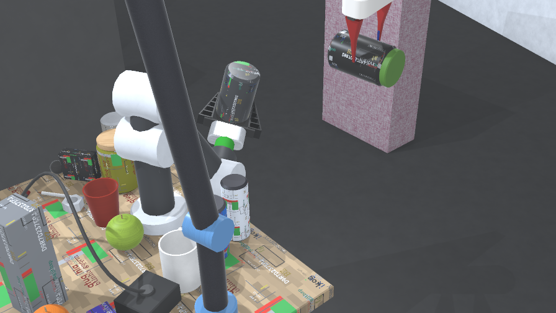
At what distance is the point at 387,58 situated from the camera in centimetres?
114.3

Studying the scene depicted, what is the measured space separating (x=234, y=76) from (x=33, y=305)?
2.249 feet

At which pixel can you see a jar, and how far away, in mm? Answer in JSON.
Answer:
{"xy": [237, 92], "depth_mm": 1438}

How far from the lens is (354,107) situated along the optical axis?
9.145 feet

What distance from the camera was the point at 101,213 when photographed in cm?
121.2

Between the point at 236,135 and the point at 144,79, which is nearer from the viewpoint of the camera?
the point at 144,79

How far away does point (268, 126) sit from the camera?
296.2cm

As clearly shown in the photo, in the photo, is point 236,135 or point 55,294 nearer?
point 55,294

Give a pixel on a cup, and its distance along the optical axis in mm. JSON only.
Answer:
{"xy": [104, 204], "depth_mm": 1198}

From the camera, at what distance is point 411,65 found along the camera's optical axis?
101.03 inches

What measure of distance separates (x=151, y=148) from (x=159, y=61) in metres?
0.423

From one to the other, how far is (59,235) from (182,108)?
24.10 inches

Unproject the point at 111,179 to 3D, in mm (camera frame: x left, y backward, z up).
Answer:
(349, -1239, -49)

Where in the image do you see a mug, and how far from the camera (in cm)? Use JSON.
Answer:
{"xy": [181, 264], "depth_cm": 103.7}

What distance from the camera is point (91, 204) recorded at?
1.198m

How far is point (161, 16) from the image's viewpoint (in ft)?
2.215

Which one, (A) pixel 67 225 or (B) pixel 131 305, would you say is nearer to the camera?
(B) pixel 131 305

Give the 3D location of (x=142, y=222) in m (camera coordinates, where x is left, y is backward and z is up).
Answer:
(0.274, -1.198, -0.134)

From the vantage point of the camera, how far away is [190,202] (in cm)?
85.7

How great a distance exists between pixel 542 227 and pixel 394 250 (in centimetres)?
59.7
